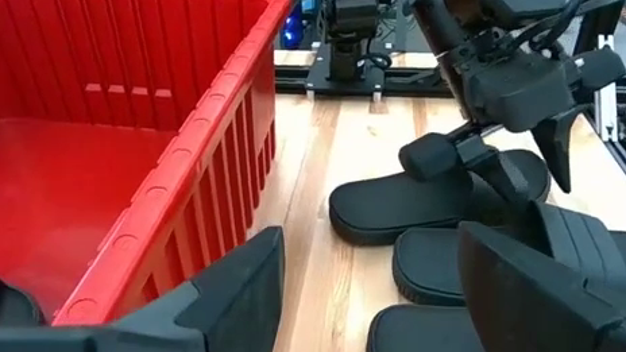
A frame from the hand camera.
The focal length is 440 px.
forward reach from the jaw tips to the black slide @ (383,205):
32 cm.
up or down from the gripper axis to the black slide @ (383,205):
Down.
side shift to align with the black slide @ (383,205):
4 cm to the right.
